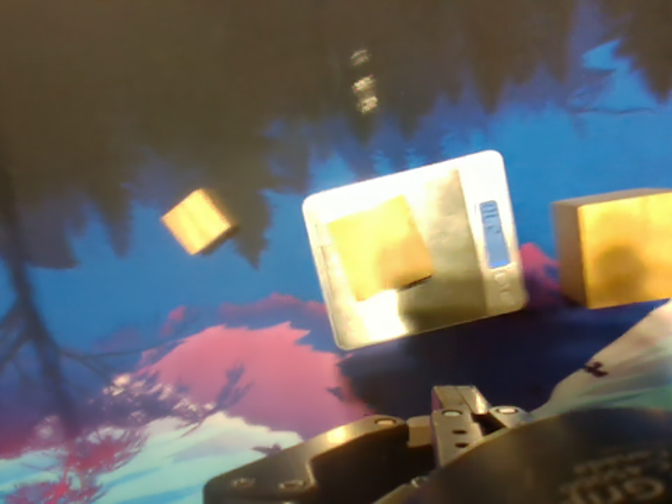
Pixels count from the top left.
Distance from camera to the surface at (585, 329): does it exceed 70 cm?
Nope.
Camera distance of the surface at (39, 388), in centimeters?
44.2 cm.
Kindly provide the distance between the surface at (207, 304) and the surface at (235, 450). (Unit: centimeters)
10.4 cm.
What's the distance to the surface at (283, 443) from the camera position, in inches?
17.3 in.
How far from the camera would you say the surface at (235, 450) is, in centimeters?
44.1 cm.
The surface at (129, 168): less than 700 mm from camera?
Yep.
